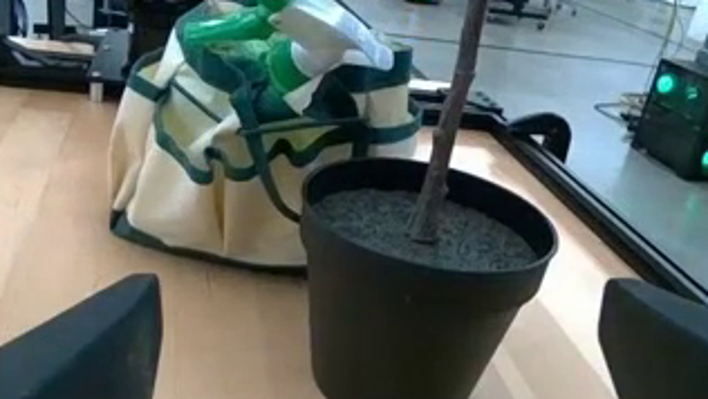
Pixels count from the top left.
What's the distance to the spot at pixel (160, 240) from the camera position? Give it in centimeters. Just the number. 45.0
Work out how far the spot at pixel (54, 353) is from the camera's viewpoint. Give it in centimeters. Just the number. 7.6
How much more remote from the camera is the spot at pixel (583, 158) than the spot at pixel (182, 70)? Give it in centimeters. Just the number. 292.9
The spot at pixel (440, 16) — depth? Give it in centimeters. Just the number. 471.7
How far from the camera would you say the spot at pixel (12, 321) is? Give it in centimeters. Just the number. 36.1
